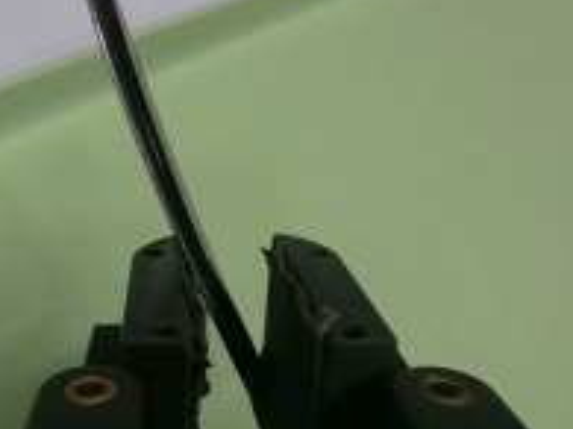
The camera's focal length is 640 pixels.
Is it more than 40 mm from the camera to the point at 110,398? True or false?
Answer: True.
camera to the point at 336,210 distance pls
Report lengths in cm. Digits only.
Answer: 19.0
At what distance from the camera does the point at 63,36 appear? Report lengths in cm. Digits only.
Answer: 19.4
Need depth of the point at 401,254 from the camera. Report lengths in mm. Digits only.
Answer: 189
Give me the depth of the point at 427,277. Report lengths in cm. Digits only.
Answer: 18.8
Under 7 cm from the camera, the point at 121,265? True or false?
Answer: False.
